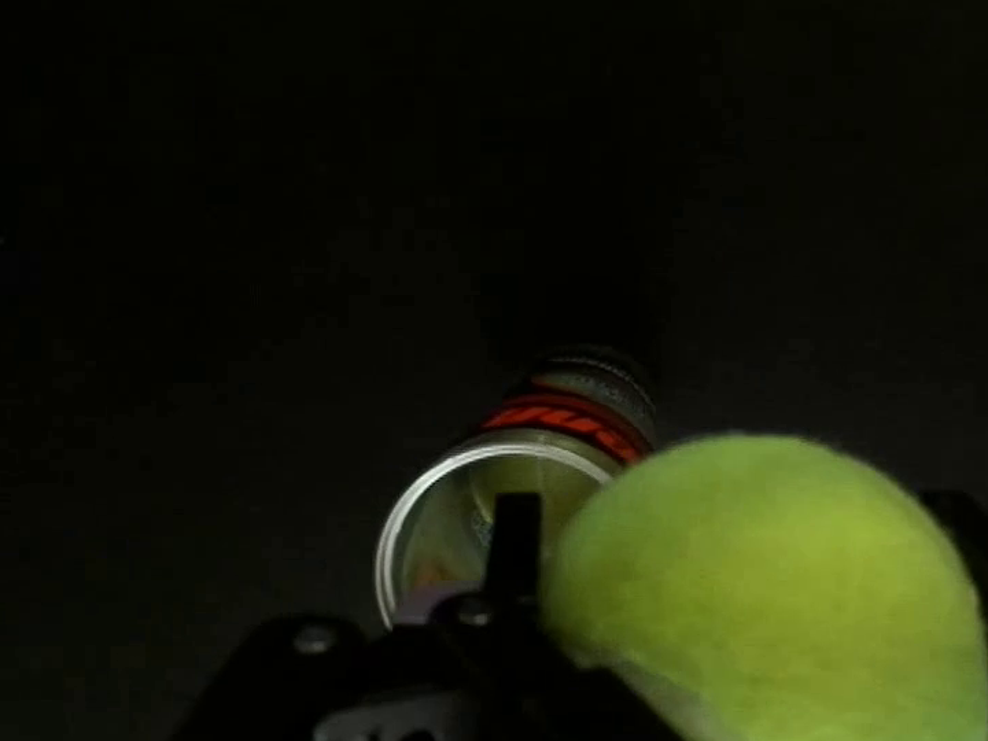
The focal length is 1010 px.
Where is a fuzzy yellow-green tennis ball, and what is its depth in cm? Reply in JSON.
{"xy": [756, 574], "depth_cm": 13.2}
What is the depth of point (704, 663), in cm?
13.0
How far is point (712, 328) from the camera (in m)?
0.456
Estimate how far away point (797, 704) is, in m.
0.127
